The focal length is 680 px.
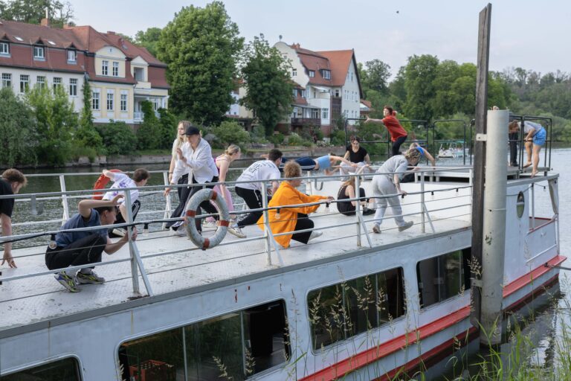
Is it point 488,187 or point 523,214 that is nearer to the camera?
point 488,187

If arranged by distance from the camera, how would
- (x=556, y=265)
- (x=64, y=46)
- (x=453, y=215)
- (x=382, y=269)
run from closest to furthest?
1. (x=382, y=269)
2. (x=453, y=215)
3. (x=556, y=265)
4. (x=64, y=46)

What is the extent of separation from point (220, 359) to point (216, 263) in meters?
1.29

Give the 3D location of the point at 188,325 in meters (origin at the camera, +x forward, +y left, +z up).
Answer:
(6.48, 0.92, -1.28)

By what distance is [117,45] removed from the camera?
69000 mm

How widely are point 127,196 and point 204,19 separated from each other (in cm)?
6576

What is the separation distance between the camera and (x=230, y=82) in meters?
69.5

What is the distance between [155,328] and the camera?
620 cm

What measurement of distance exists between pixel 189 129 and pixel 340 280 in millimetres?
2837

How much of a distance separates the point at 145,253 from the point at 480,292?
547cm

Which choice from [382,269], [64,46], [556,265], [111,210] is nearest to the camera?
[111,210]

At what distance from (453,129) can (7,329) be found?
65.5 m

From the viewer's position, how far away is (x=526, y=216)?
12516mm

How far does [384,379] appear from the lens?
889 centimetres

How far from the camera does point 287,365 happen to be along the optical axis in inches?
278

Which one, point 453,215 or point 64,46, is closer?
point 453,215

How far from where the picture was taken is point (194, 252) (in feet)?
27.4

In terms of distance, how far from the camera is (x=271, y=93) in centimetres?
7712

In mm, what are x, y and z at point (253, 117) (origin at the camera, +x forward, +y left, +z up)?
(78688, 3633, 8419)

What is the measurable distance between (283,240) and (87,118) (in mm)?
51305

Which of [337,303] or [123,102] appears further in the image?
[123,102]

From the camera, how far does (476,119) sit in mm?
10586

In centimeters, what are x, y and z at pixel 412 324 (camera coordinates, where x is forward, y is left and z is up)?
(957, -177, -187)
